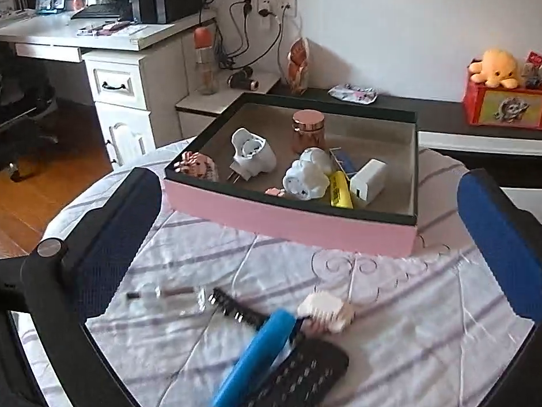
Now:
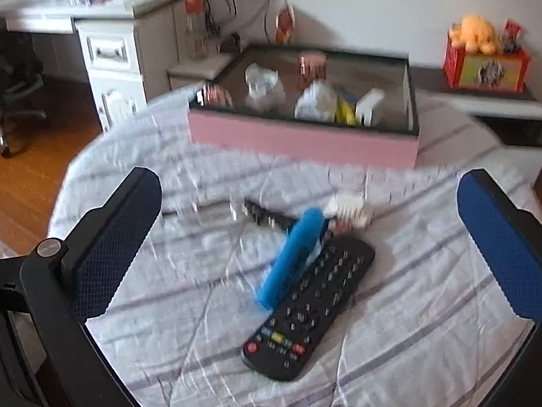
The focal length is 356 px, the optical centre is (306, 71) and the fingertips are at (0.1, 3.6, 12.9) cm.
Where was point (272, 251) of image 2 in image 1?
[236, 349]
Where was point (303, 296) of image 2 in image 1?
[260, 405]
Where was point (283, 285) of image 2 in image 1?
[239, 392]
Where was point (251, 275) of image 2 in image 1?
[210, 373]
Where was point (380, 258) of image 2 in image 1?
[354, 367]
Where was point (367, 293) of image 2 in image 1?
[332, 406]
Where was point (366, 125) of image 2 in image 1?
[359, 205]
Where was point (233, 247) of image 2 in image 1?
[196, 339]
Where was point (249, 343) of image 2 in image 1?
out of view
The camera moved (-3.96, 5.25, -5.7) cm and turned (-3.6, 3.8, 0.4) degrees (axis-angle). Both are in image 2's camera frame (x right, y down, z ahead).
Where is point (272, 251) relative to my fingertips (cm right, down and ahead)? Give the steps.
Match in image 1: (236, 349)
Lens distortion: too large to triangulate
Depth by eye: about 28.5 cm
Right of the camera: about -3.0 cm
Down from the camera: about 15.9 cm
From the fingertips = (right, down, depth) - fingertips = (-3.0, 15.9, 28.5) - (0.1, 3.6, 12.9) = (-3.1, 12.3, 15.6) cm
Between the fingers? no
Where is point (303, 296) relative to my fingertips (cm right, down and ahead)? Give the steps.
Match in image 1: (260, 405)
Lens distortion: too large to triangulate
Depth by eye: about 23.2 cm
Right of the camera: about -0.2 cm
Down from the camera: about 17.1 cm
From the fingertips = (right, down, depth) - fingertips = (-0.2, 17.1, 23.2) - (0.1, 3.6, 12.9) = (-0.3, 13.5, 10.3) cm
Between the fingers? no
